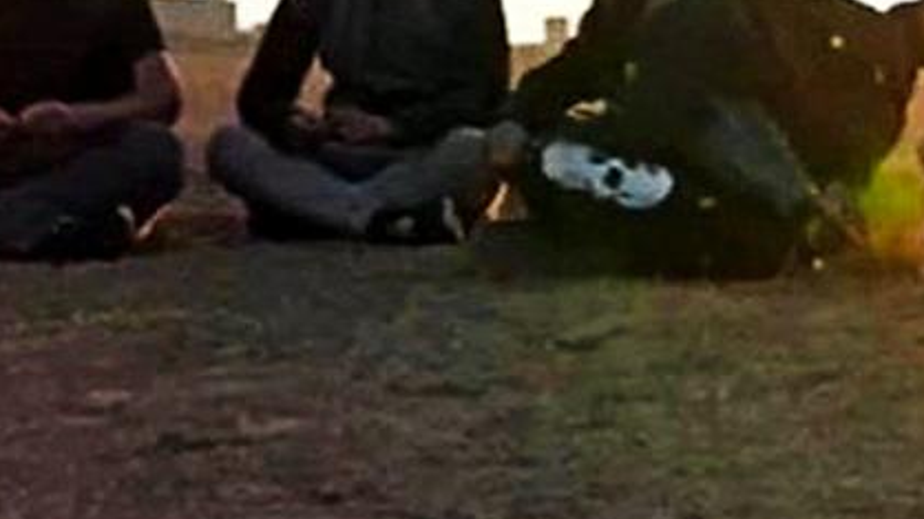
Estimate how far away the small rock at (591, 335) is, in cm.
778.5
